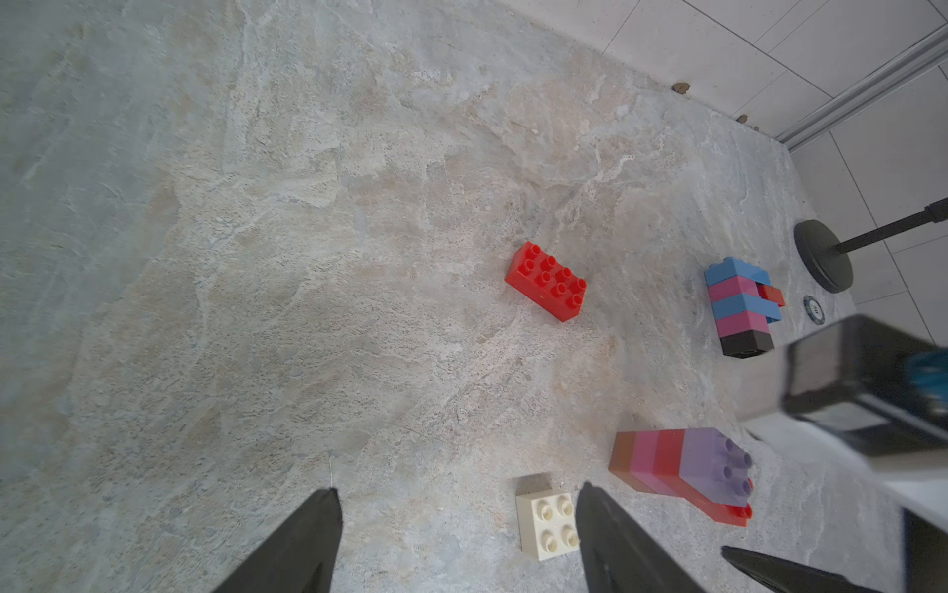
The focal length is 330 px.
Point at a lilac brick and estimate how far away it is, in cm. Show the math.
Pixel: (716, 462)
Endpoints: (712, 501), (722, 434)
Apparent size = sqrt((722 - 712)**2 + (501 - 434)**2) = 68 px
Physical size ~ 3.9 cm
Depth = focal length * physical size / apparent size = 330 * 3.9 / 68 = 18.9 cm
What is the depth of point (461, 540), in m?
0.195
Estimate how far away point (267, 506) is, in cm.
16.5
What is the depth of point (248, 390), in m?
0.177
